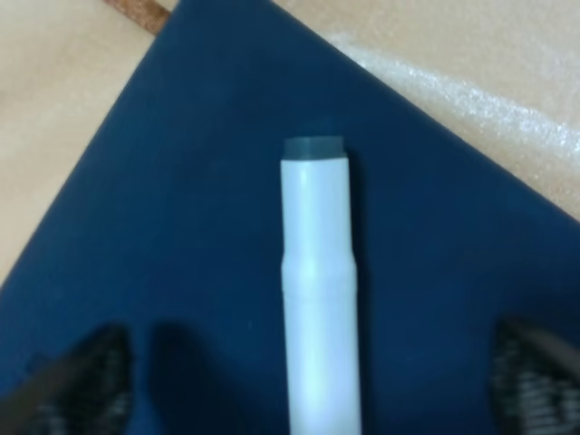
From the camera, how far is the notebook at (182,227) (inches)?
5.9
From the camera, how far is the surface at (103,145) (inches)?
5.9
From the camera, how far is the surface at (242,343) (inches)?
6.1
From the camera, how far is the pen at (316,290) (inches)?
5.4
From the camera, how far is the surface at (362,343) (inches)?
6.3
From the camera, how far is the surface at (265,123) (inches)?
5.9
